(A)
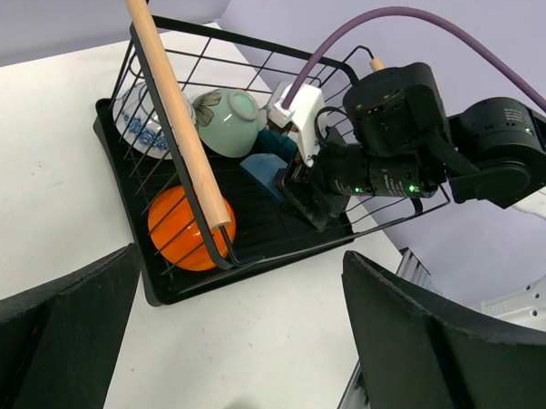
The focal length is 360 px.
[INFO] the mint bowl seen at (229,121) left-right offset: Left: 4 cm.
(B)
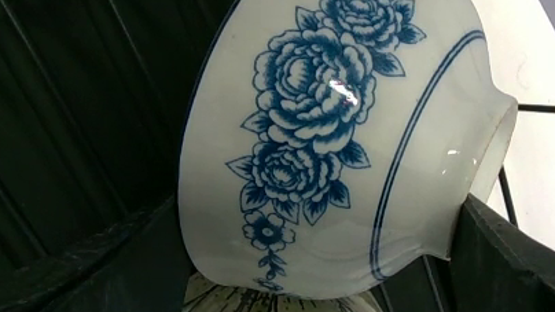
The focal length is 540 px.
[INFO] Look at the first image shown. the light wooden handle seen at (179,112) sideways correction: Left: 6 cm.
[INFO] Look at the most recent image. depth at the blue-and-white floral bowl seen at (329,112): 11 cm.
